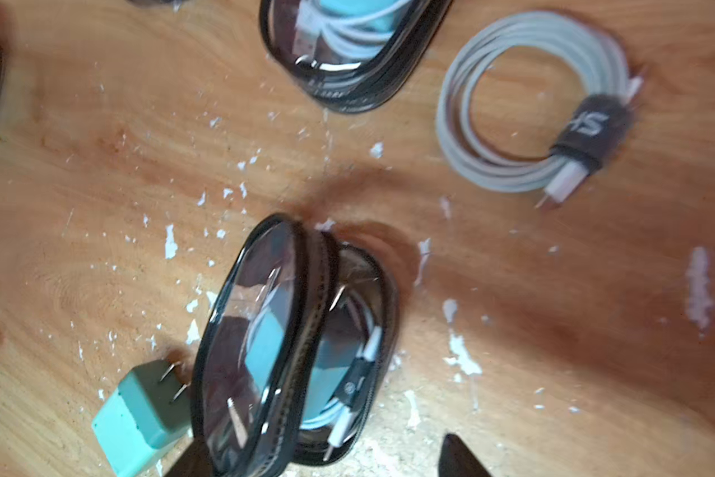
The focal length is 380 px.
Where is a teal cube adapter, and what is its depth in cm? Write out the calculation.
Pixel: (143, 417)
Edge pixels: (114, 392), (170, 447)
Apparent size = sqrt((170 - 114)**2 + (447 - 392)**2) = 78 px
Actual size ~ 4.2 cm
Distance = focal length * actual size / apparent size = 380 * 4.2 / 78 = 20.5 cm
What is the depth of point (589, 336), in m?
0.15
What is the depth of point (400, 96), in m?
0.19
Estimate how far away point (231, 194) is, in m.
0.22
